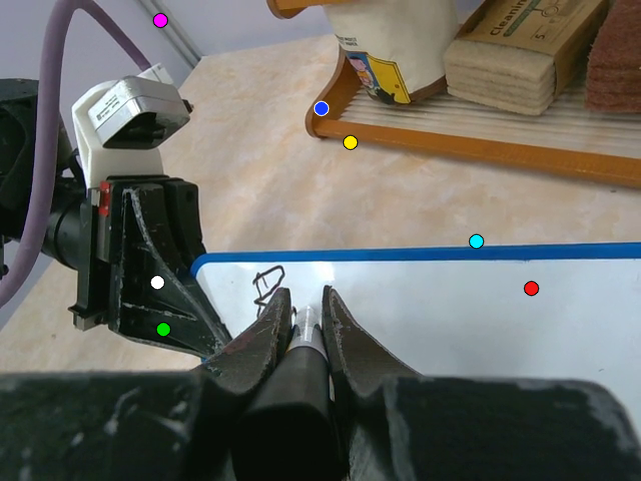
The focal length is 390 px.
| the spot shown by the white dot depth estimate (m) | 0.248 |
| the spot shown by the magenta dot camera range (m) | 0.763 |
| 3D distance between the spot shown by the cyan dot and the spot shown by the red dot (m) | 0.184 |
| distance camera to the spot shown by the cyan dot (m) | 0.335 |
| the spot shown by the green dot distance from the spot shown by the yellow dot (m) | 0.312 |
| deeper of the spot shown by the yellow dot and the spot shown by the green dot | spot shown by the yellow dot |
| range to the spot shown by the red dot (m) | 0.158 |
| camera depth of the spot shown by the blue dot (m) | 0.474 |
